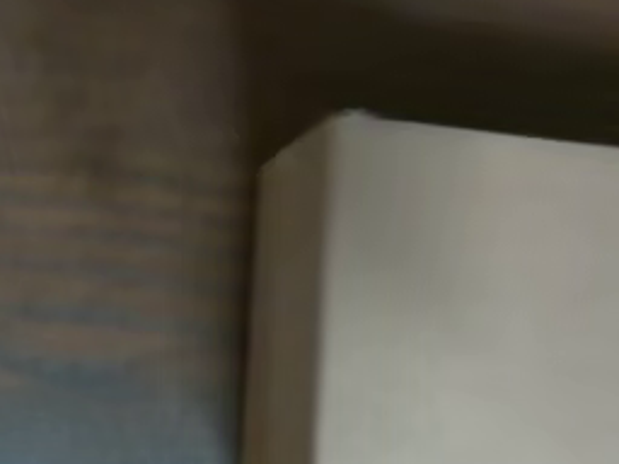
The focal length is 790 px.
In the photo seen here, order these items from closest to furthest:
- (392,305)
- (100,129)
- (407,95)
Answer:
(392,305)
(100,129)
(407,95)

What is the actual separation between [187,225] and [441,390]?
4.86 inches

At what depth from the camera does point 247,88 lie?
278 millimetres

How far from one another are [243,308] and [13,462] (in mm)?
92

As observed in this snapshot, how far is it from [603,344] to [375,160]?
0.071 m

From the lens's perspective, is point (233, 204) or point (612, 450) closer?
point (612, 450)

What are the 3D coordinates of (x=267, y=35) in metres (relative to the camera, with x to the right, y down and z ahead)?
(-0.015, -0.068, 0.281)

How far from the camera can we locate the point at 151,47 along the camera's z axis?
0.890ft

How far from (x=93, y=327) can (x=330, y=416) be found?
118 millimetres

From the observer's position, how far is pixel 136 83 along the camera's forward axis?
0.269m

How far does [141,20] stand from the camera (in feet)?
0.889

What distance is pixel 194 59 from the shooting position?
274mm

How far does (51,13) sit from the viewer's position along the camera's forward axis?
0.866 ft

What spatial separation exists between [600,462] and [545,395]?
22mm

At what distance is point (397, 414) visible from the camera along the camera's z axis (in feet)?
0.571

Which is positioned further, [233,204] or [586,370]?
[233,204]

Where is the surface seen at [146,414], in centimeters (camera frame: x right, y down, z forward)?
(-5.6, 6.2, 26.2)

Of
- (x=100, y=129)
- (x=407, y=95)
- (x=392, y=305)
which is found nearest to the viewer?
(x=392, y=305)

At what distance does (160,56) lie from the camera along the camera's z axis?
0.892ft

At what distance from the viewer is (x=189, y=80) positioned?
0.898ft

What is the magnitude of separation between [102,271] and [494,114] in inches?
6.07

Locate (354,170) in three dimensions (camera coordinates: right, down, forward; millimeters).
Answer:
(10, -13, 178)

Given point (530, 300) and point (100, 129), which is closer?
point (530, 300)
